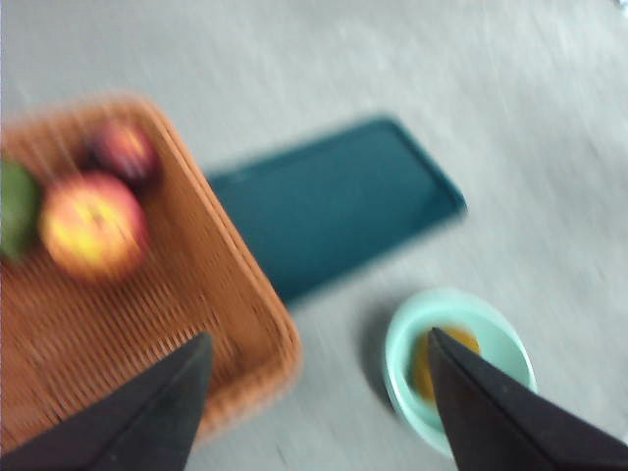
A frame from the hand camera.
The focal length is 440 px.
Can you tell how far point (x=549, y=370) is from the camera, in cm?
41.9
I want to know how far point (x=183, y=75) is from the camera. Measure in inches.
20.0
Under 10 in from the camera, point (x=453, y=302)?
No.
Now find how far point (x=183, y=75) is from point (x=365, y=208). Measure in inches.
10.1
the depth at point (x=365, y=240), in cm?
44.3
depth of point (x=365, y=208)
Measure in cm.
46.3
